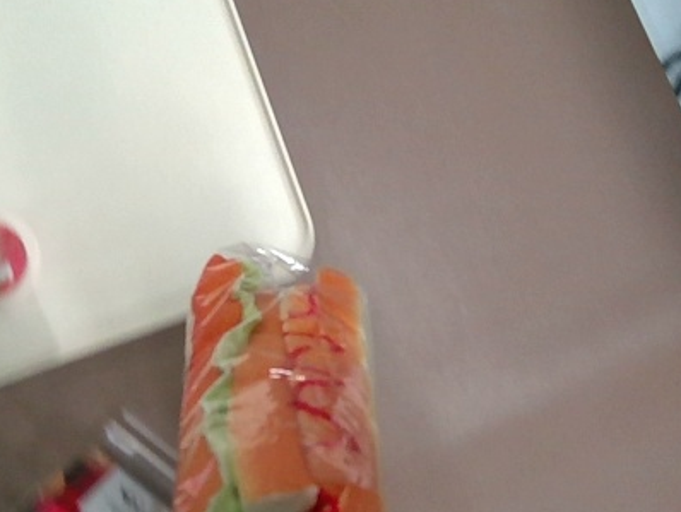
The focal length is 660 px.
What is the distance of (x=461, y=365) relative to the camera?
17.77 inches

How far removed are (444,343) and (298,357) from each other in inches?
12.31

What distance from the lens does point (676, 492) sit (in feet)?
1.504

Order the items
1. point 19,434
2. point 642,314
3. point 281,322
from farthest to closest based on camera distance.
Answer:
point 642,314 → point 19,434 → point 281,322

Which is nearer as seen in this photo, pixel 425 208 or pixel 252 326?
pixel 252 326

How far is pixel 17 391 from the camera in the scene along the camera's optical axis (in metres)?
0.430

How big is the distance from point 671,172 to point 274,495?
1.453 feet

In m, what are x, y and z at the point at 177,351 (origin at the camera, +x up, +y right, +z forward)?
(-0.065, -0.110, 0.438)

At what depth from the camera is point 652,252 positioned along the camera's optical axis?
463 mm

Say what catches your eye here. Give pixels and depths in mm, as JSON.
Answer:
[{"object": "tray", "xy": [62, 107], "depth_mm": 438}, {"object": "sandwich", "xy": [276, 406], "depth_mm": 130}]

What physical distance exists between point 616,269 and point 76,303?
0.370 m

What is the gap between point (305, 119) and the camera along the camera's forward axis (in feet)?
1.475

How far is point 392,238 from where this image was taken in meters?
0.451

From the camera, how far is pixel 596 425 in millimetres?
456

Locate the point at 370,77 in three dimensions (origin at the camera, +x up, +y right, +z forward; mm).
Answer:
(121, 20, 454)

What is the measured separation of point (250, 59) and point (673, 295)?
1.096 ft

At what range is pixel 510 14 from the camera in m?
0.462
